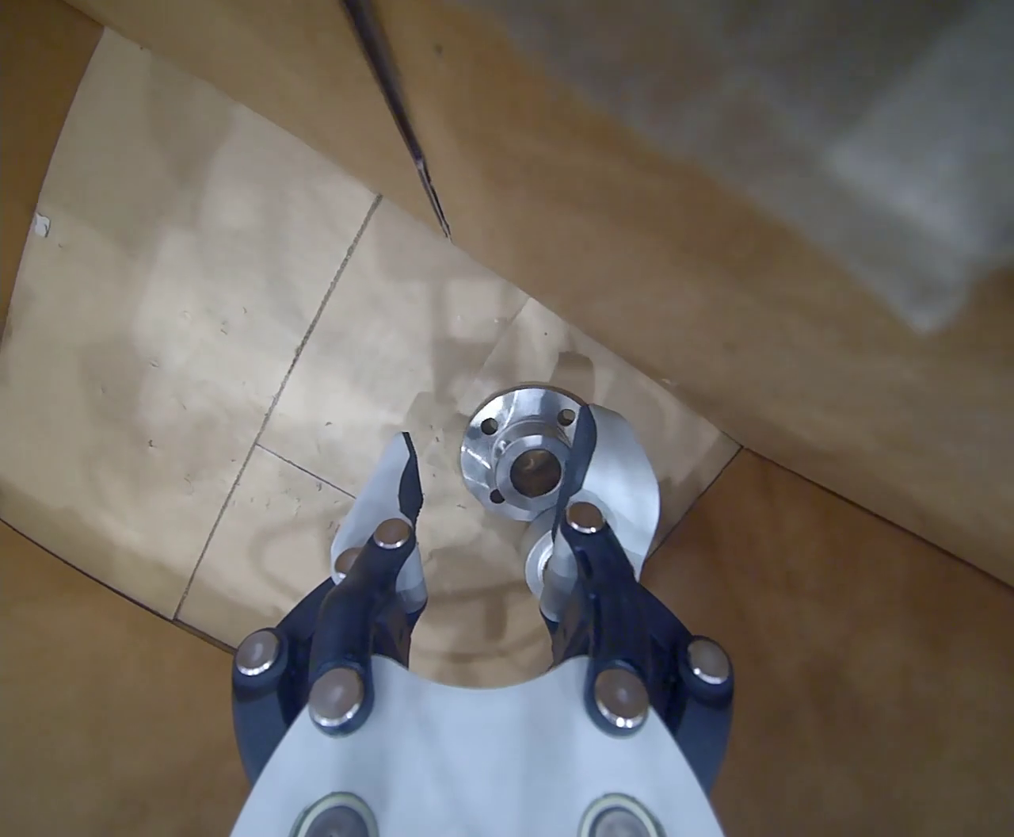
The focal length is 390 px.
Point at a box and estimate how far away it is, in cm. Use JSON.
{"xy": [199, 318], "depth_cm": 14.4}
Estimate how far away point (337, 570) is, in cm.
8.2
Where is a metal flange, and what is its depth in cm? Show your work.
Position in the image: (520, 469)
Edges: (497, 513), (533, 384)
Span in pixels = √((533 - 497)² + (513 - 384)²) = 134 px
Real span ≈ 5.7 cm
Distance = focal length · real span / span in pixels = 390 · 5.7 / 134 = 16.6 cm
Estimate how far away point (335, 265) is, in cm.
13.9
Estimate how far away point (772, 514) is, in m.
0.142
